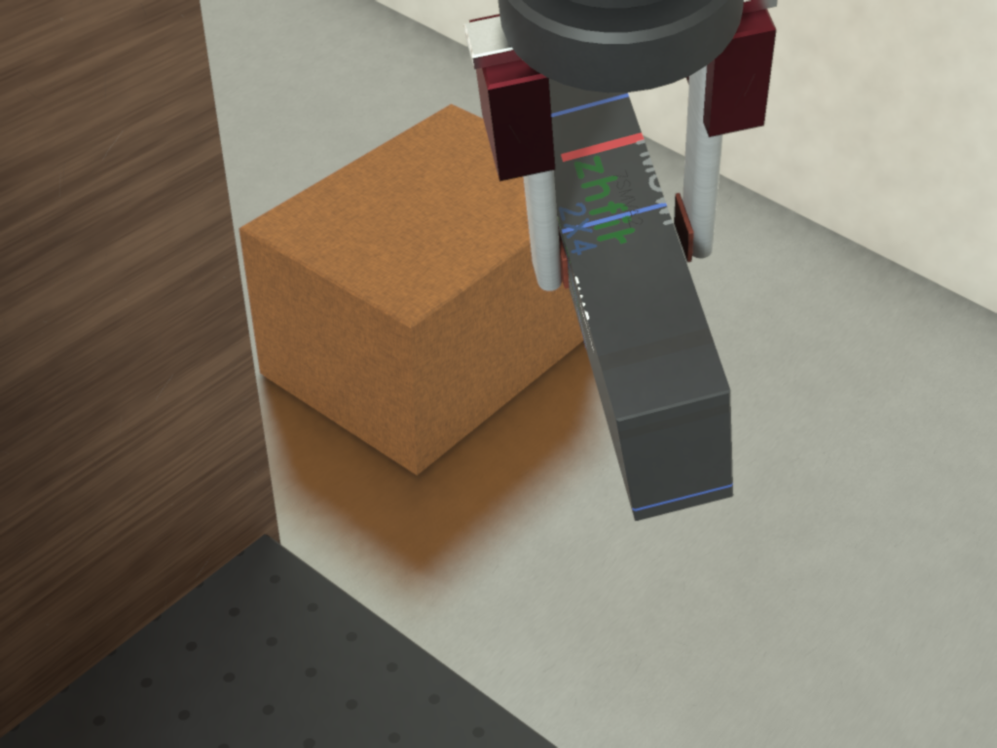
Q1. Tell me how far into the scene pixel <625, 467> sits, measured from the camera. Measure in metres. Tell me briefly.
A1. Close to 0.49 m.

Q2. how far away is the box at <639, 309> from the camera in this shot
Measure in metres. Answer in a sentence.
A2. I'd say 0.48 m.

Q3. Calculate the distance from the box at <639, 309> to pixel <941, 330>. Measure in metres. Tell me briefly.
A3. Estimated: 2.19 m.

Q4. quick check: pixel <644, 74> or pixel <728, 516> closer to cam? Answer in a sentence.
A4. Pixel <644, 74> is in front.

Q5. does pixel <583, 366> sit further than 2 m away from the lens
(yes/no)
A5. yes

